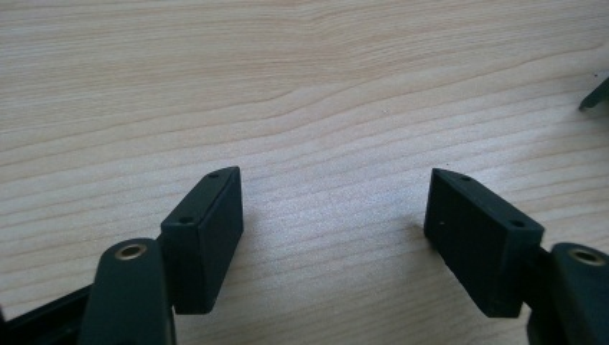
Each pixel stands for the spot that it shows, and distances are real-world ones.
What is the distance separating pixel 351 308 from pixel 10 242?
120mm

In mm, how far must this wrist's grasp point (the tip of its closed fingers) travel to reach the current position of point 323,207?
7

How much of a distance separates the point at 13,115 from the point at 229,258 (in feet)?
0.417

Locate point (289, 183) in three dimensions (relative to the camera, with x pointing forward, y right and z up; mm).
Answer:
(121, -6, -4)

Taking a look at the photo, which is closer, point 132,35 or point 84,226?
point 84,226

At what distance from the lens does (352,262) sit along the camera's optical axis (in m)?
0.107

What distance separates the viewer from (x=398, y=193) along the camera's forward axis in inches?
4.71

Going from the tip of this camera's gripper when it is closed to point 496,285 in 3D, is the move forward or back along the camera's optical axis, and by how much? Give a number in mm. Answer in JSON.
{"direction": "back", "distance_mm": 49}

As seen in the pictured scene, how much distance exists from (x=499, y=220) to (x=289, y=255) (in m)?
0.066

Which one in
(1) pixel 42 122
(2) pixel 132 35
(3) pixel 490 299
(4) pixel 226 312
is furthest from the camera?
(2) pixel 132 35

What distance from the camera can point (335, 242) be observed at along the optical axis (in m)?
0.110

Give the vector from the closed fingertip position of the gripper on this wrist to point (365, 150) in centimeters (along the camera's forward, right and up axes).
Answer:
(1.5, 1.5, 1.7)

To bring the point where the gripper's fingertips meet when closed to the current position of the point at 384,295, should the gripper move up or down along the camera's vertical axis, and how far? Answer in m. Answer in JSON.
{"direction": "down", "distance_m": 0.033}

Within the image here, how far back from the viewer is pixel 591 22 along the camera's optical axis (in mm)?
168

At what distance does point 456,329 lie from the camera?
97 millimetres

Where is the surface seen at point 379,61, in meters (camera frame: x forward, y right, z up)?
(0.153, 0.037, 0.055)

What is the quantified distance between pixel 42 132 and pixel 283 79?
106mm

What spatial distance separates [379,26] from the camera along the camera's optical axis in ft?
0.541

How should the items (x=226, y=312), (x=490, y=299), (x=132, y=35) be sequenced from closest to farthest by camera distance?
(x=490, y=299)
(x=226, y=312)
(x=132, y=35)

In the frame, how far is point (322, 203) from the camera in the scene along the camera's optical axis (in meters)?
0.117

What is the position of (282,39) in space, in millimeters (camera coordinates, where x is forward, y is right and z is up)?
(159, -12, 68)

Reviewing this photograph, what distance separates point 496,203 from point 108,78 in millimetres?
164

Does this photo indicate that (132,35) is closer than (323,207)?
No

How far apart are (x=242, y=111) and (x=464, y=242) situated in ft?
0.331

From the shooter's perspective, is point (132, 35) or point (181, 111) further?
point (132, 35)

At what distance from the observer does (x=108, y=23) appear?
16.4cm

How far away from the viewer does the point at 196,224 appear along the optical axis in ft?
0.217
